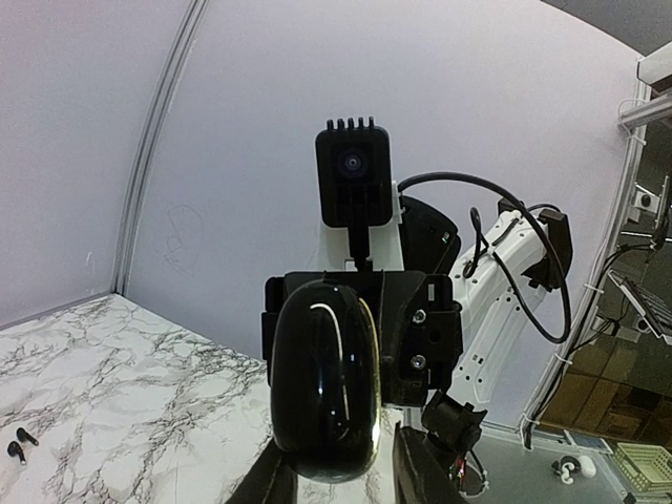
<question>How much is the distance from the spot at pixel (x=370, y=177) to the spot at pixel (x=186, y=424) in centimeters? Leave out the unit.</question>
<answer>44.5</answer>
<question>Which object has the greater depth, the spot at pixel (x=228, y=350) or the spot at pixel (x=173, y=436)?</question>
<answer>spot at pixel (x=228, y=350)</answer>
<question>Of the spot at pixel (x=170, y=168) and the spot at pixel (x=302, y=318), which sits deeper in the scene?</question>
<answer>spot at pixel (x=170, y=168)</answer>
<question>The spot at pixel (x=473, y=424) nearer to the lens than the spot at pixel (x=370, y=177)?</question>
<answer>No.</answer>
<question>Between the spot at pixel (x=228, y=350) and the spot at pixel (x=473, y=424), what's the distance in centimeters? Leave out the unit.</question>
<answer>48.4</answer>
<question>Tell me the distance from the viewpoint to the spot at pixel (x=186, y=424). Give it in centimeters. Leave out the unit.</question>
<answer>43.2</answer>
